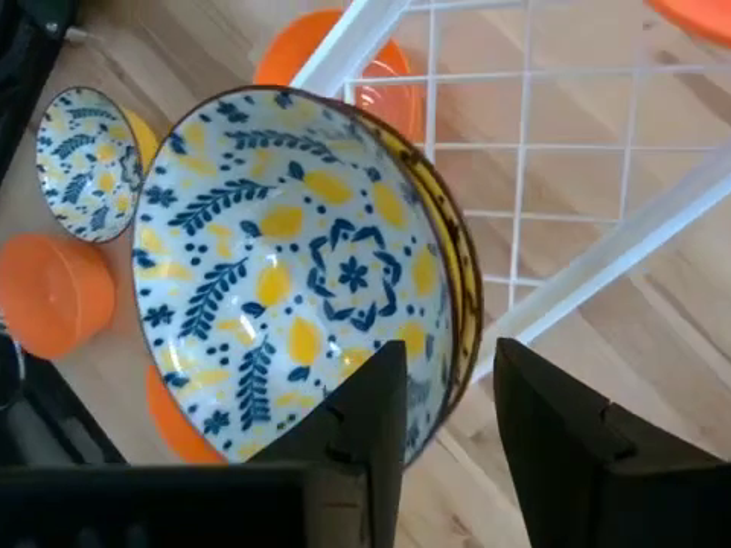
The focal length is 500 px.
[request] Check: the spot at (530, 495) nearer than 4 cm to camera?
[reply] no
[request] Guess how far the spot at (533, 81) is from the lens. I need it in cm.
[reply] 29.9 cm
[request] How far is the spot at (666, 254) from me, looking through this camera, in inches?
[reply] 11.0 in
